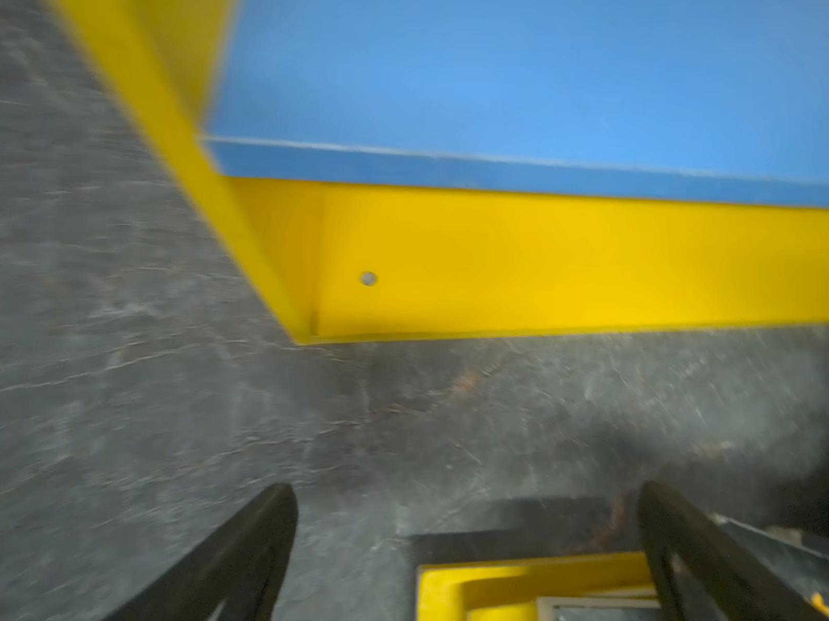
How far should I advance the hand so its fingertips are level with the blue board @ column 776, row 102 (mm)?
Roughly 95 millimetres.
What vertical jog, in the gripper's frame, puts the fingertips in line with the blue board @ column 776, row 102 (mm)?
Shift 93 millimetres up.
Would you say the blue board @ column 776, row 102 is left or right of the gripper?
Going by the photo, right.
